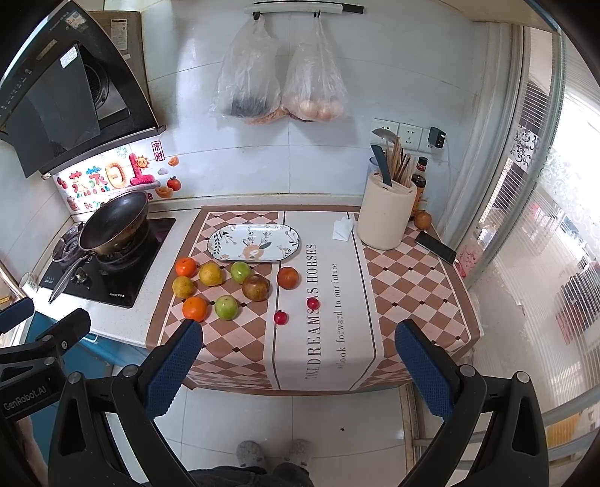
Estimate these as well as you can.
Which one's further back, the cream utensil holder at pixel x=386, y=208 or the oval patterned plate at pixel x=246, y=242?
oval patterned plate
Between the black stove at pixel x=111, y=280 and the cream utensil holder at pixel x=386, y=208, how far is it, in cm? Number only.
88.6
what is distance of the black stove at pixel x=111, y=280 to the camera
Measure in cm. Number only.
58.2
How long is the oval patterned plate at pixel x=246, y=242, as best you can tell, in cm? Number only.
28.0
